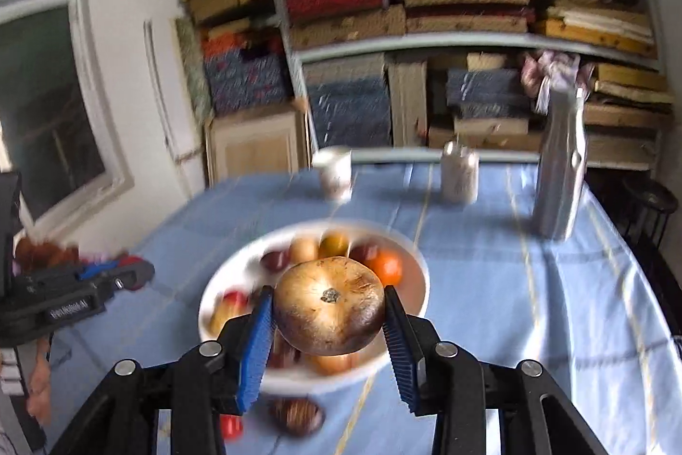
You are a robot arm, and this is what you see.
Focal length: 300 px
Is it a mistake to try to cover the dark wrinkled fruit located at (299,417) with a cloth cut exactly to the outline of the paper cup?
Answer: no
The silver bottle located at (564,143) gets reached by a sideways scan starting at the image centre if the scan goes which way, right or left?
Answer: right
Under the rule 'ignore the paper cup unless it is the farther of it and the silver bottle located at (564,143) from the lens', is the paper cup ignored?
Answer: no
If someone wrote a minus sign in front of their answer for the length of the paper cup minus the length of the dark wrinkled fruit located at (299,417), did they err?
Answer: yes
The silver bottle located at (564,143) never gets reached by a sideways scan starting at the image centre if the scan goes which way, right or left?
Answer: left
